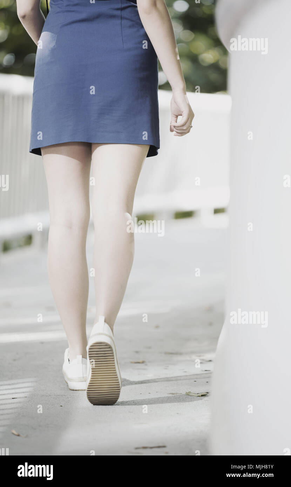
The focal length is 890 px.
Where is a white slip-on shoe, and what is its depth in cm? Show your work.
Pixel: (102, 367)
Edges: (100, 316), (104, 404)
Span in pixels = √((104 − 100)² + (404 − 316)²) = 88 px
Actual span ≈ 23.0 cm
Distance from the camera = focal length × actual span / span in pixels = 890 × 23.0 / 88 = 232.6 cm
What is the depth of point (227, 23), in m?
2.08
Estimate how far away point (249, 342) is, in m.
2.01
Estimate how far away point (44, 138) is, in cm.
246.0
